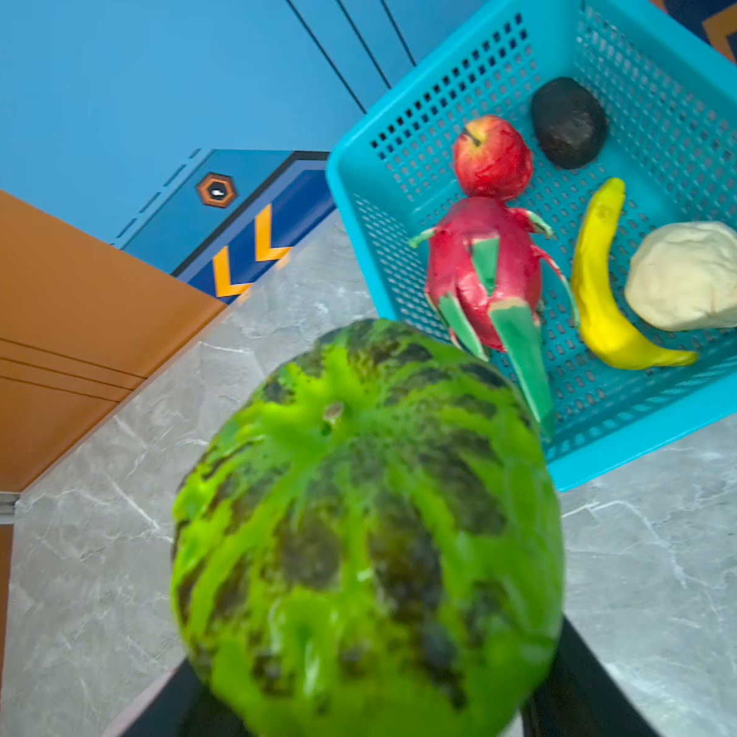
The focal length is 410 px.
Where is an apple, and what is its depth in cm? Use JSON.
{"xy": [492, 157], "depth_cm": 36.2}
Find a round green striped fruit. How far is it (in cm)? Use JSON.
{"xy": [364, 536], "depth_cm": 5.6}
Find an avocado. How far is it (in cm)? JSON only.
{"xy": [569, 121], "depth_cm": 34.4}
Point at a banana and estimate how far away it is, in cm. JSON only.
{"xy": [597, 281], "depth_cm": 31.8}
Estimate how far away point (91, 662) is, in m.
0.544
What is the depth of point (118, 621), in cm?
54.0
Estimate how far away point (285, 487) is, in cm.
6.6
